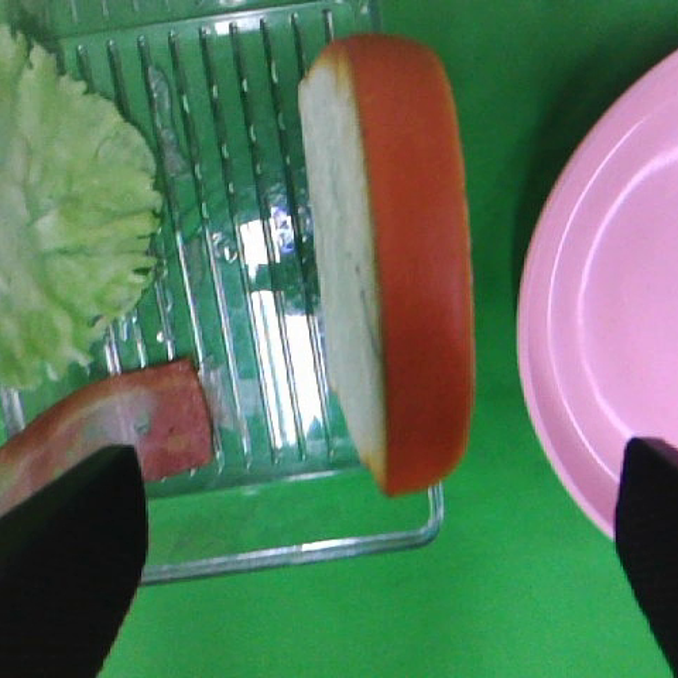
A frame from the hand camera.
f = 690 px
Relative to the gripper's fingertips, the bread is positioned 0.3 centimeters to the right, 3.7 centimeters up and 1.9 centimeters forward.
